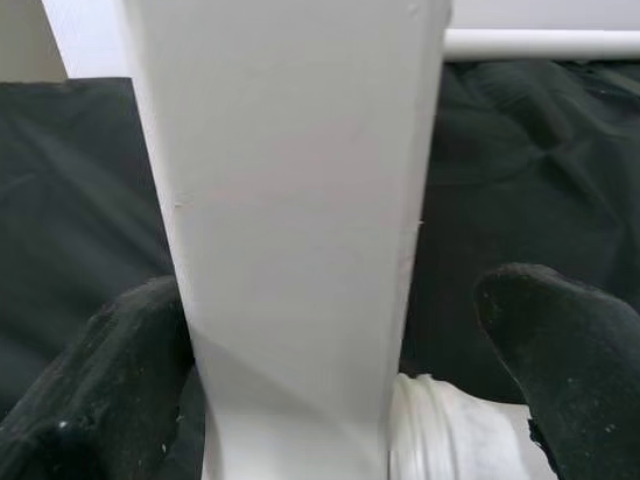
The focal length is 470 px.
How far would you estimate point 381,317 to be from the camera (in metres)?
0.07

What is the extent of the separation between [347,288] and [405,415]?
0.158 ft

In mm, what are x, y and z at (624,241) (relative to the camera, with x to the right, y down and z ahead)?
(167, 1, 261)

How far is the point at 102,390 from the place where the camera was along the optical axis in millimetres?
59

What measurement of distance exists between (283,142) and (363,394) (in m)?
0.04

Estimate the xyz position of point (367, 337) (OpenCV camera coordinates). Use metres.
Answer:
(0.007, 0.015, 0.074)

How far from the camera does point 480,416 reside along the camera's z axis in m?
0.10

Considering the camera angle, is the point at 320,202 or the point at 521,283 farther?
the point at 521,283

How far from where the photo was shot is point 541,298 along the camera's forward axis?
8.2 cm

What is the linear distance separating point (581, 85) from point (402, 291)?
534mm

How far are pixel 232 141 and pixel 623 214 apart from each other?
0.980 feet

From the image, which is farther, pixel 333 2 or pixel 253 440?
pixel 253 440

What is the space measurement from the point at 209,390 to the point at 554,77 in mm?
530

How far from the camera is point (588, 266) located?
24.1 centimetres

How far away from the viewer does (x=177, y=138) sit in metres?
0.06

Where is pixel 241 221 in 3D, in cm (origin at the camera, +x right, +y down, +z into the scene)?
(-1.1, -0.2, 6.5)

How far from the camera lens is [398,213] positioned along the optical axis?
64 millimetres

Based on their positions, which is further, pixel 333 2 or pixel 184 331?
pixel 184 331

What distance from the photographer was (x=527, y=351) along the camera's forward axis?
0.274 feet

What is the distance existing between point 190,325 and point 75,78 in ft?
1.97

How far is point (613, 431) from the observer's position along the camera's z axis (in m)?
0.06
